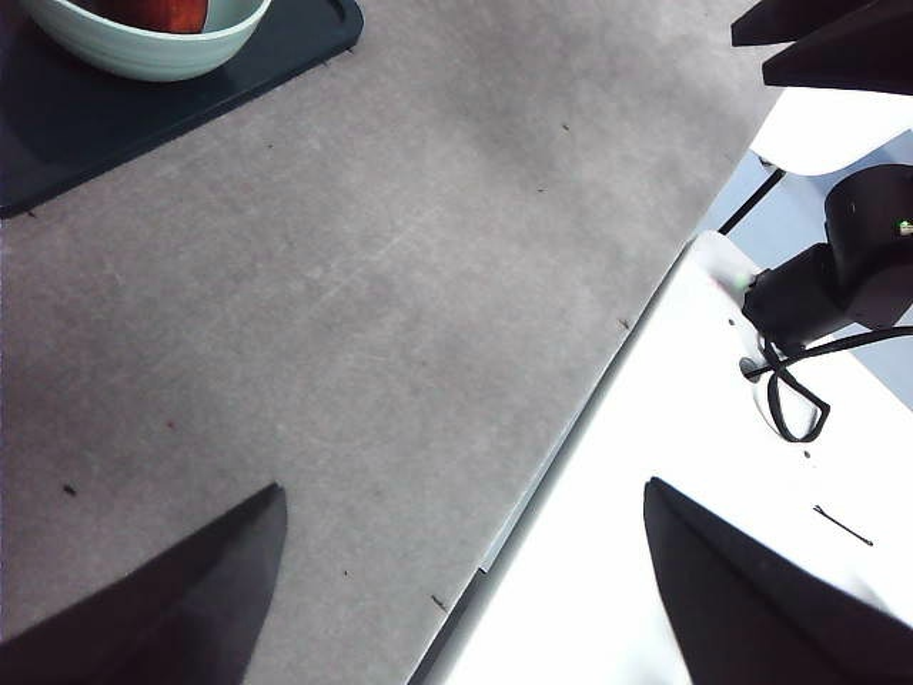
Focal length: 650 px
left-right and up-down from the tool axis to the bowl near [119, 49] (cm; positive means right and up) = (-15.0, 9.2)
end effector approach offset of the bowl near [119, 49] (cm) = 20.0
